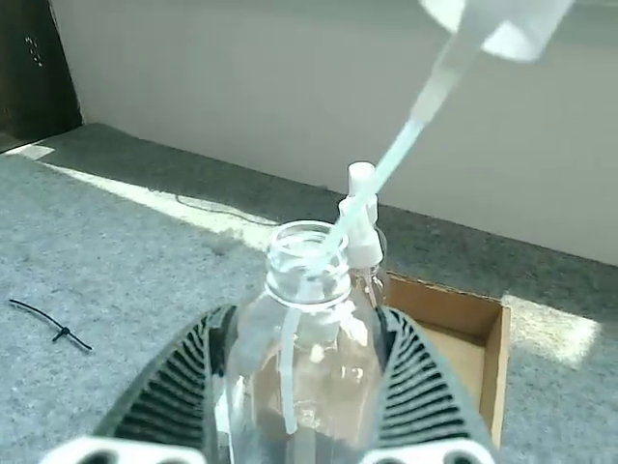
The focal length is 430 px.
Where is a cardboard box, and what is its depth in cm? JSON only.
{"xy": [466, 324], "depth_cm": 35.9}
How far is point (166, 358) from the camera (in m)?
0.095
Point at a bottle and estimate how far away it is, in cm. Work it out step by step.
Pixel: (305, 353)
Opposite edges: (226, 342), (383, 342)
Size in the image = 383 - 226 = 157 px
True size ≈ 3.9 cm
Distance = focal length · true size / size in the image = 430 · 3.9 / 157 = 10.7 cm
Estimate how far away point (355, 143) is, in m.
0.519
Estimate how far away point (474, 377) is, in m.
0.330
